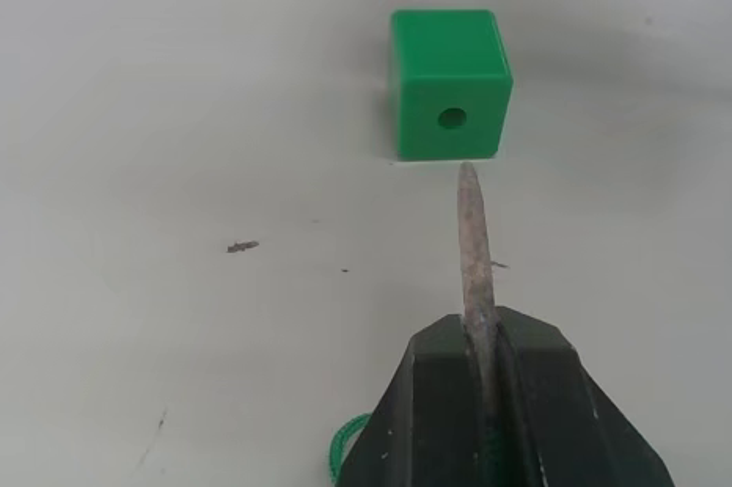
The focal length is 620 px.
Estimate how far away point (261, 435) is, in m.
0.121
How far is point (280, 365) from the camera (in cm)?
13.0
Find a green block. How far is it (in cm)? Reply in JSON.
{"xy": [453, 84], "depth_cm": 15.1}
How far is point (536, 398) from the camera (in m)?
0.069
